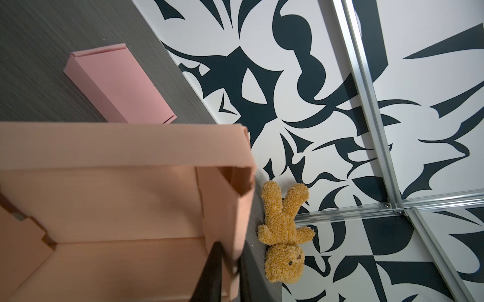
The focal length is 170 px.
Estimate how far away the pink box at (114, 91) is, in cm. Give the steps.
Actual size ≈ 10.9 cm
Opposite edges: (94, 106), (144, 71)
Apparent size = √((144 − 94)² + (106 − 71)²) = 61 px
Depth = focal length × actual size ÷ apparent size = 170 × 10.9 ÷ 61 = 30.4 cm
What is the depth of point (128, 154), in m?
0.061
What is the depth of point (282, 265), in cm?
52.5
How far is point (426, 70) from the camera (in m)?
0.395
